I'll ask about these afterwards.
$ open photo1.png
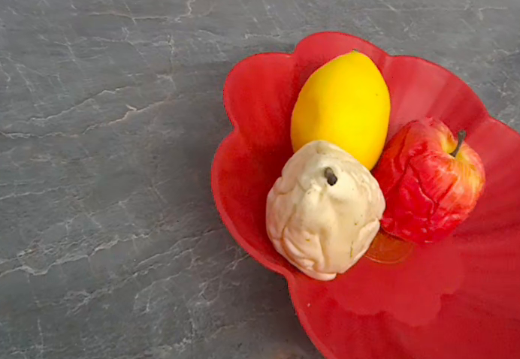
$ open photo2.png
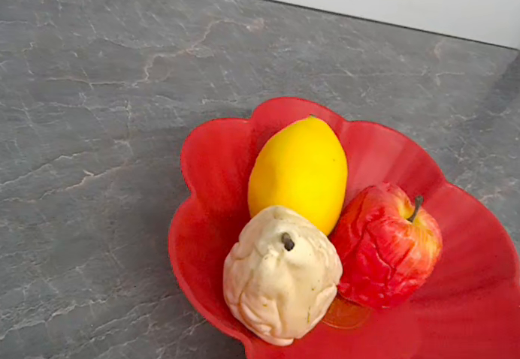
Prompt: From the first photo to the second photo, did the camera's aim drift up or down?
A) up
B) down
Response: A

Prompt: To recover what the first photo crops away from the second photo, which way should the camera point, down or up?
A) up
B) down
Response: A

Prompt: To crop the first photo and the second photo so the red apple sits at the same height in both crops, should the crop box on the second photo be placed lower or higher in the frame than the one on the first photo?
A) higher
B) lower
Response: B

